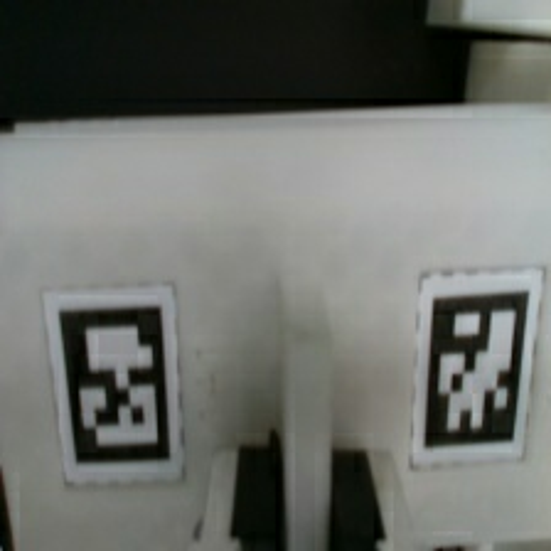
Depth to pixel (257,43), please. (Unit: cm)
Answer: 13.0 centimetres.
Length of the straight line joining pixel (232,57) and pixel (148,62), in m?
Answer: Roughly 0.028 metres.
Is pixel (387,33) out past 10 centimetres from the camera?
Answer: Yes.
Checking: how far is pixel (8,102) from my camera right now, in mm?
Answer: Roughly 136 millimetres from the viewpoint.
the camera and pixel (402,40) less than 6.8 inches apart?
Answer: Yes.
